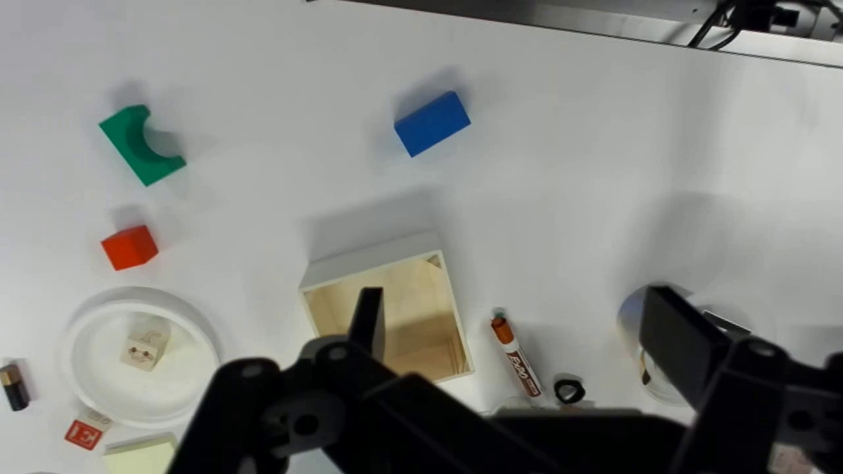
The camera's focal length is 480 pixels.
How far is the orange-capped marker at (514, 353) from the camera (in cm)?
55.8
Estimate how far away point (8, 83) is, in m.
0.409
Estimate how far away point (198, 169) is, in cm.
44.4
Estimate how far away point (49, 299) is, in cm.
47.9
